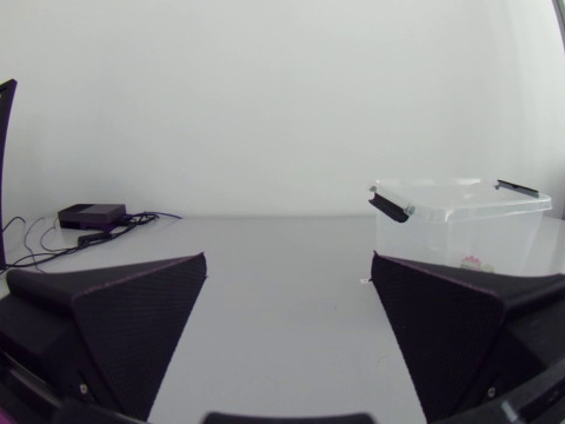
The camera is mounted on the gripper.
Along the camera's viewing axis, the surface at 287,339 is 316 mm out.
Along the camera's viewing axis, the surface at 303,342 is 311 mm out.
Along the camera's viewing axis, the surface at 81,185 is 792 mm out.
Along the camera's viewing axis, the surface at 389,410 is 194 mm out.
